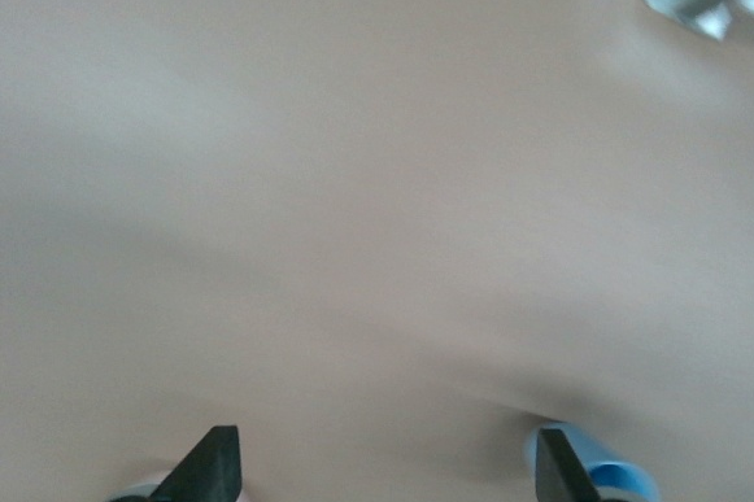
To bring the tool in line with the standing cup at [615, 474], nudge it right.
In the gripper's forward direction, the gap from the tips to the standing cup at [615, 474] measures 22.6 cm.
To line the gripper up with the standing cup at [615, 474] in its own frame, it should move 16.7 cm right and 12.3 cm down.
